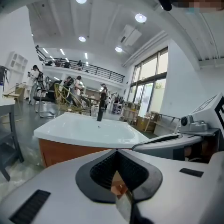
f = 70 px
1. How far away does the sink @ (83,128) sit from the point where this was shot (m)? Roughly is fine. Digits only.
0.4
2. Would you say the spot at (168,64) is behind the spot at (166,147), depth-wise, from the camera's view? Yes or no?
yes
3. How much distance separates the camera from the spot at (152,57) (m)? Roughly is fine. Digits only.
3.6
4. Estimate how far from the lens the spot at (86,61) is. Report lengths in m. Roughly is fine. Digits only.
5.0
